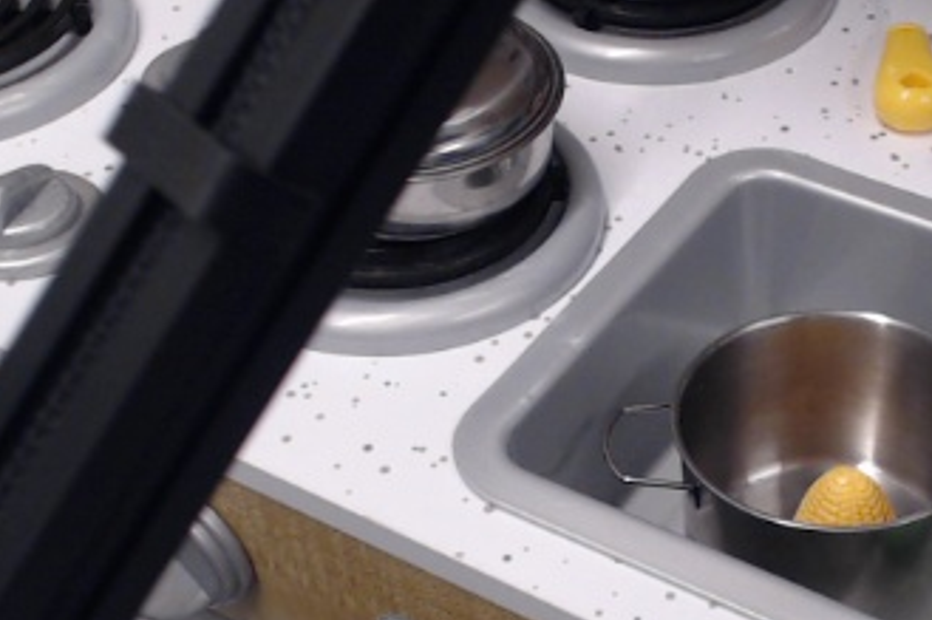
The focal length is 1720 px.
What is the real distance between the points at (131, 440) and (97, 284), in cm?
1.7
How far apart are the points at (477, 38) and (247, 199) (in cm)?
3.1
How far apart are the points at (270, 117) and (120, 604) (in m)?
0.058
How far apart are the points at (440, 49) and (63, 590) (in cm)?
7.0
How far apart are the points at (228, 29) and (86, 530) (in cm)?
5.5
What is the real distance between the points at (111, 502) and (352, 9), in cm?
5.8
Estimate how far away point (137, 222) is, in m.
0.181
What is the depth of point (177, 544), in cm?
19.3
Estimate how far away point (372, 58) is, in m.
0.177
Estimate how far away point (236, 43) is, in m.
0.179
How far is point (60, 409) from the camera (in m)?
0.180
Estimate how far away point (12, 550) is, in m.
0.179
